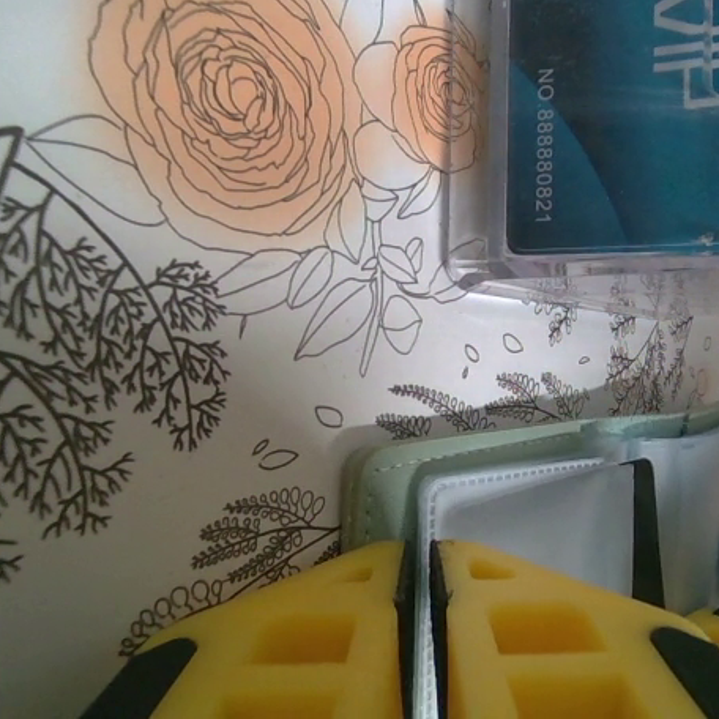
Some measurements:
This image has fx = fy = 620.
Looking at the gripper, is the blue card located at (658,103) off to its left or its right? Reply in plain English. Relative to the end effector, the blue card located at (658,103) falls on the right.
What's the range from the camera to the card holder located at (376,489)? Reply in plain English. Relative to the camera, the card holder located at (376,489) sits at a depth of 9.7 centimetres.
Can you tell how far the blue card located at (658,103) is from the camera? Reply in plain English. Relative to the camera, the blue card located at (658,103) sits at a depth of 9.8 centimetres.
Would the tool's pointing direction hit within 3 centimetres of the card holder located at (376,489)? yes
From what the wrist cam shows, up or down to be dead-on the blue card located at (658,103)? Reply in plain English. Per the wrist feed, pointing the jaws at the blue card located at (658,103) needs a move up.
